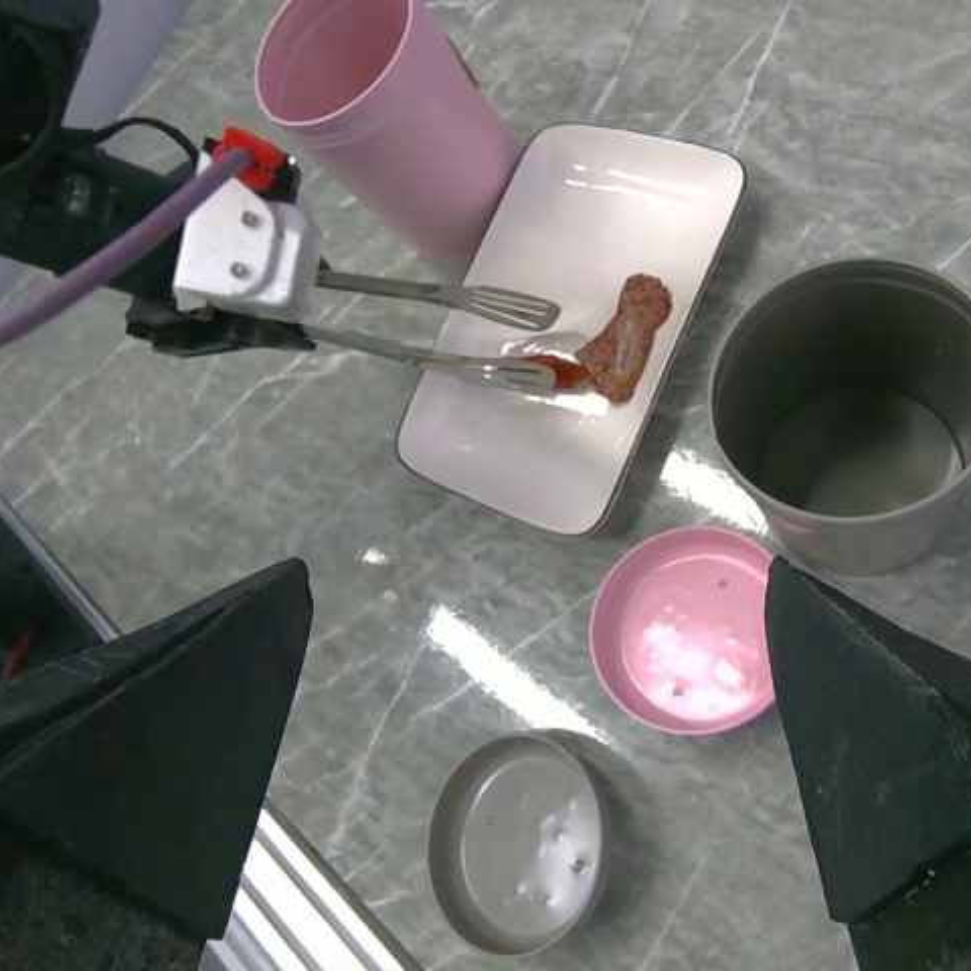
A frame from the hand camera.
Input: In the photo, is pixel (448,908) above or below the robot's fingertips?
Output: below
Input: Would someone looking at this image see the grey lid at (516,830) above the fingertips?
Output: no
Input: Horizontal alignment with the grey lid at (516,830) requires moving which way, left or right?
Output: left
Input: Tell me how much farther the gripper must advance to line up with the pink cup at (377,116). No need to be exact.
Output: 34 cm
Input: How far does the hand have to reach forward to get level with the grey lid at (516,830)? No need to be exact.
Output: 5 cm
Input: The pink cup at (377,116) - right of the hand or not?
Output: no
